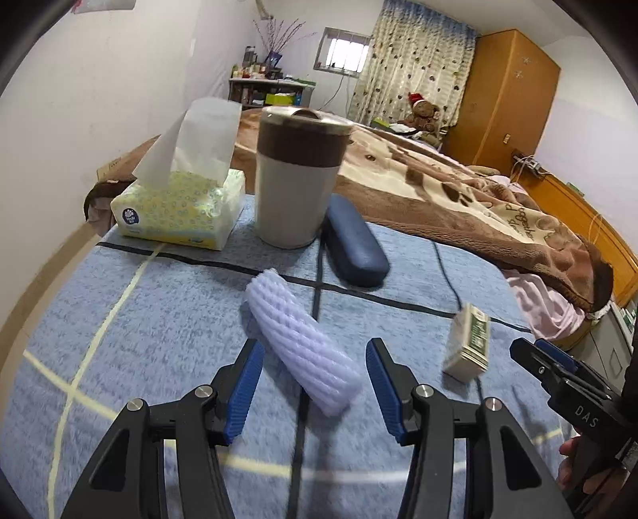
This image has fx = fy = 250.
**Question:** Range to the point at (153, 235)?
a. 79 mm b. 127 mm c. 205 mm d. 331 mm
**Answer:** c. 205 mm

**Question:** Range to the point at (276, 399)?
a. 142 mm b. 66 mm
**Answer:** a. 142 mm

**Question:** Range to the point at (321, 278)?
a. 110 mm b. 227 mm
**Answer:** b. 227 mm

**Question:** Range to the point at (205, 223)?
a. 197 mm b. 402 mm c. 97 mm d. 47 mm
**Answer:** a. 197 mm

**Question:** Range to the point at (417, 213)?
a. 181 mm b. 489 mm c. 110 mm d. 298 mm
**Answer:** b. 489 mm

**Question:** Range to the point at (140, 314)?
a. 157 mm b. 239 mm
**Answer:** a. 157 mm

